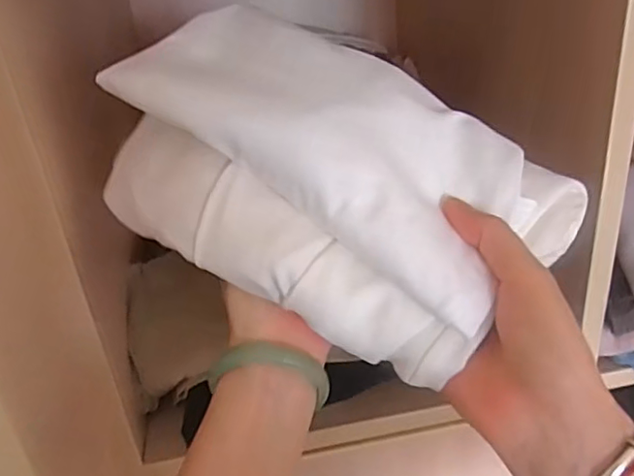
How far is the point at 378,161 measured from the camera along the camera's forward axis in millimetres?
295

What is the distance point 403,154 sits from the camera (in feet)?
0.997

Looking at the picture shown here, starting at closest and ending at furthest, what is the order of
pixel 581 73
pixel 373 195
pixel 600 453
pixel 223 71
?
1. pixel 600 453
2. pixel 373 195
3. pixel 223 71
4. pixel 581 73

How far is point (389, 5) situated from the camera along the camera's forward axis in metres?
0.801

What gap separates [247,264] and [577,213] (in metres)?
0.194

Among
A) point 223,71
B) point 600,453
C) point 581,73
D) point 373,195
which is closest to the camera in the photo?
point 600,453

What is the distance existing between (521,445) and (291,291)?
0.422ft

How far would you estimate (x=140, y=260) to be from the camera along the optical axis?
509mm

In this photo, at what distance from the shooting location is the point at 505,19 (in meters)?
0.519

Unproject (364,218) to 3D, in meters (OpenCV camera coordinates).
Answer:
(0.024, -0.009, 0.286)

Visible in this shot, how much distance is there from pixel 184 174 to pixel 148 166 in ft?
0.094

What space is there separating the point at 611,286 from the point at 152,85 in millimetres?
357

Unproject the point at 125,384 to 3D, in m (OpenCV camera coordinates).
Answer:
(-0.148, 0.114, 0.455)

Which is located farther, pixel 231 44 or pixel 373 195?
pixel 231 44

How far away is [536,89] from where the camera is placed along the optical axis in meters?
0.474

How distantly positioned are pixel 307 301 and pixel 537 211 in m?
0.134

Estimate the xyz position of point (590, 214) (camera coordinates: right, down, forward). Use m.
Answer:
(0.195, -0.017, 0.409)

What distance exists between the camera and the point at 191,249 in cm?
31.5

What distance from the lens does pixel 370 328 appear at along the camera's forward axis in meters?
0.287

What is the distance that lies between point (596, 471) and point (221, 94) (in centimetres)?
25.5

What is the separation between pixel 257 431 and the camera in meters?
0.301

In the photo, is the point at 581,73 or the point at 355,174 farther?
the point at 581,73
